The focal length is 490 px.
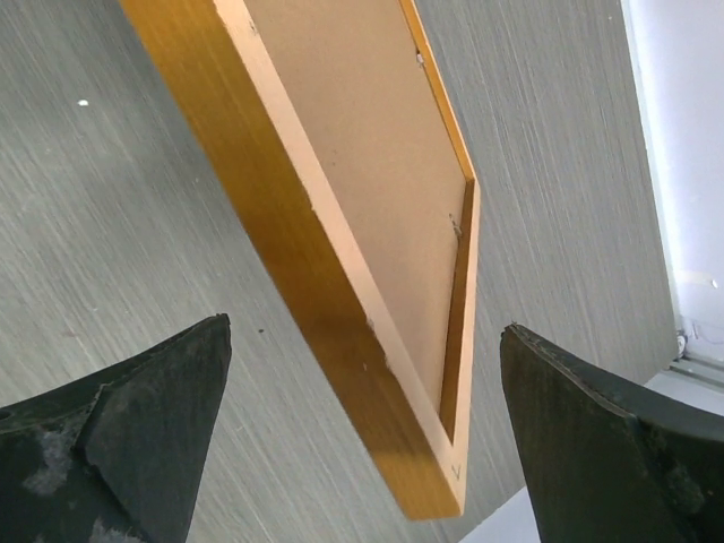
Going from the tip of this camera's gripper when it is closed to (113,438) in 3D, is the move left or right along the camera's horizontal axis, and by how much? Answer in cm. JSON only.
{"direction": "left", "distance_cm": 4.1}

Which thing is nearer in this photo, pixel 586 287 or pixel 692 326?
pixel 586 287

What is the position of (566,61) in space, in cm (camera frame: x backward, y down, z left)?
(-48.0, -20.8, -20.3)

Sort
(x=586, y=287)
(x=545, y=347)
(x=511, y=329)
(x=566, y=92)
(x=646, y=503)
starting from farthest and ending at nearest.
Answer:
(x=586, y=287), (x=566, y=92), (x=511, y=329), (x=545, y=347), (x=646, y=503)

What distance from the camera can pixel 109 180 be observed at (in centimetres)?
32.5

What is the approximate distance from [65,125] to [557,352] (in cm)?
32.5

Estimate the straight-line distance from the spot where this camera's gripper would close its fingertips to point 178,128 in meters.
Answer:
0.26

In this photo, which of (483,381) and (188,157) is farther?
(483,381)

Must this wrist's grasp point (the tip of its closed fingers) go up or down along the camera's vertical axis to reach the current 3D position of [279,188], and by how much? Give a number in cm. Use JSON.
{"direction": "up", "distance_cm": 3.5}

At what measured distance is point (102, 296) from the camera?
0.33 m

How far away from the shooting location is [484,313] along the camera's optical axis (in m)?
0.48

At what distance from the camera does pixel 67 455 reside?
70 mm

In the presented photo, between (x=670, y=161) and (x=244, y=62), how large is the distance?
610mm

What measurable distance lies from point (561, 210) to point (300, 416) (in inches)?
13.16

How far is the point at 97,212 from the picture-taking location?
32.5 cm

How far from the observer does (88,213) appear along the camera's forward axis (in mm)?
323

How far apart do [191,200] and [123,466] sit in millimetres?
287

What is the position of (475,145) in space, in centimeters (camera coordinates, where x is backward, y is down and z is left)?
(-44.7, -11.6, -10.5)

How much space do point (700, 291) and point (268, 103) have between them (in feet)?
2.26

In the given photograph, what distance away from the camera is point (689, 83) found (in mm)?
510

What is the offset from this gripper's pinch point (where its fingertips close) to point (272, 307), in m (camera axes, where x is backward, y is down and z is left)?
(-0.239, 0.011, 0.070)

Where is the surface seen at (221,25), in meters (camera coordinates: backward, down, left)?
(-0.093, -0.047, 0.027)

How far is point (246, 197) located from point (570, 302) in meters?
0.50

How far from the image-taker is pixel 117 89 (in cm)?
31.9

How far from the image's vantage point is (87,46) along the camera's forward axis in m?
0.31

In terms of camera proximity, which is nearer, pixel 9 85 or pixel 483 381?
pixel 9 85

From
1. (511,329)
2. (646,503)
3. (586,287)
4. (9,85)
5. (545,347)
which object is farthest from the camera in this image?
(586,287)
